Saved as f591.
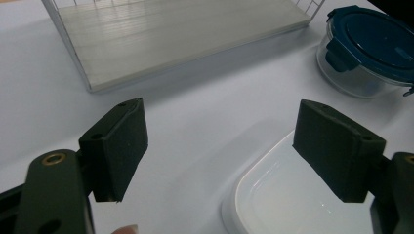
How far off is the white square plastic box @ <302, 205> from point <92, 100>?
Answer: Somewhere around 264mm.
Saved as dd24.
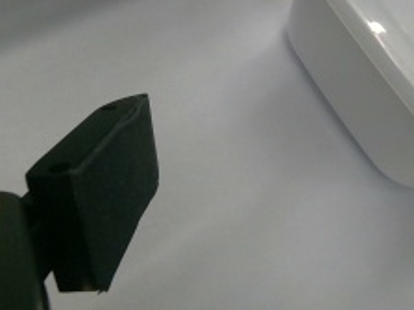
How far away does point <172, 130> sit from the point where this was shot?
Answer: Estimated at 185mm.
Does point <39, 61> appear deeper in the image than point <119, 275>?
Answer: Yep
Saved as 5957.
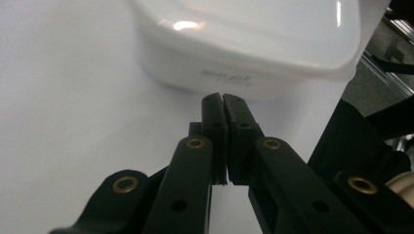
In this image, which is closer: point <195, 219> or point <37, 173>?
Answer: It's point <195, 219>.
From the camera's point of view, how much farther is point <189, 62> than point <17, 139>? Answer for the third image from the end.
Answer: Point <189, 62> is 92mm farther back.
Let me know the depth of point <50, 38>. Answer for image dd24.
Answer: Approximately 199mm.
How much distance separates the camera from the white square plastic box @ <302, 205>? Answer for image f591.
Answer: Roughly 226mm.
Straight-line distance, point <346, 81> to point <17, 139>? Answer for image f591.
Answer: ~418mm
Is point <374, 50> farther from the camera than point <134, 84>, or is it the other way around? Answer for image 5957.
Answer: It's point <374, 50>.
